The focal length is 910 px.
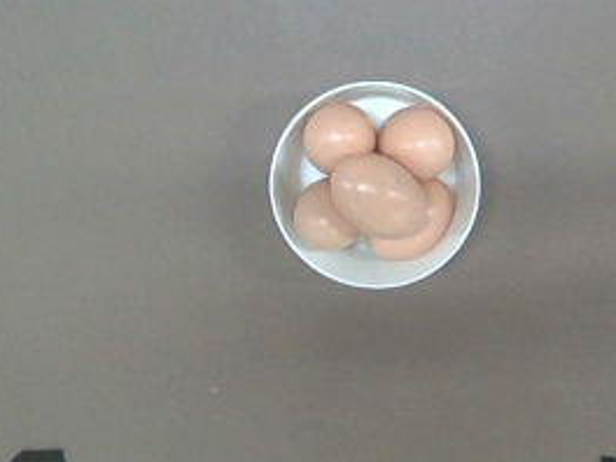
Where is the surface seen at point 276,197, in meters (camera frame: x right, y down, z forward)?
(-0.017, -0.020, 0.522)

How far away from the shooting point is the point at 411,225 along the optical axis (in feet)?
1.64

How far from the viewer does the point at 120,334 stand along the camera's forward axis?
597mm

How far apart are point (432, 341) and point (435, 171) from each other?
12.7 centimetres

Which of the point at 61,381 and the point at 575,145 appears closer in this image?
the point at 575,145

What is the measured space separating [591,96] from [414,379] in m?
0.21

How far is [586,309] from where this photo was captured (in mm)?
557

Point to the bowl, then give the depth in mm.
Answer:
[283,183], 529 mm

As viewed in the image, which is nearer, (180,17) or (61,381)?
(180,17)

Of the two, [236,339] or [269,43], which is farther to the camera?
[236,339]

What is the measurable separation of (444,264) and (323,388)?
0.11 meters

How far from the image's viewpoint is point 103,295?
1.943 feet

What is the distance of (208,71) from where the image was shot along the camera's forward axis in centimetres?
55.0

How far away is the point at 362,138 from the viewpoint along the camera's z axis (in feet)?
1.65

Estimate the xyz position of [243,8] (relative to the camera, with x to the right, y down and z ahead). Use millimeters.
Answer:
(-38, -134, 539)

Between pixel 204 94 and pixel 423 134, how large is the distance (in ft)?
0.47

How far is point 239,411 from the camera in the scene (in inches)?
23.64

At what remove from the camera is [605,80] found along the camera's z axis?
52.3 cm
